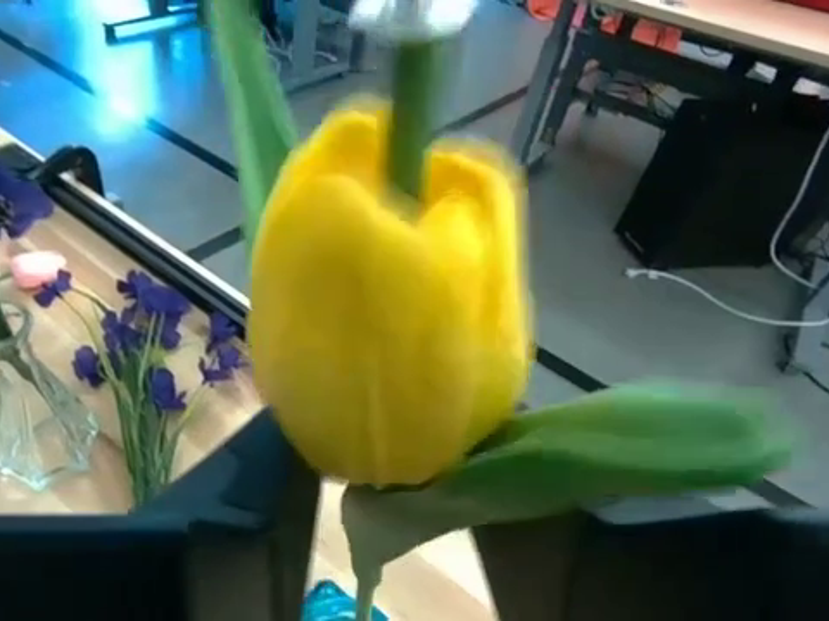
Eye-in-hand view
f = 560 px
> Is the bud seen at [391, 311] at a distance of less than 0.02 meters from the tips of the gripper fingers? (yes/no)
no
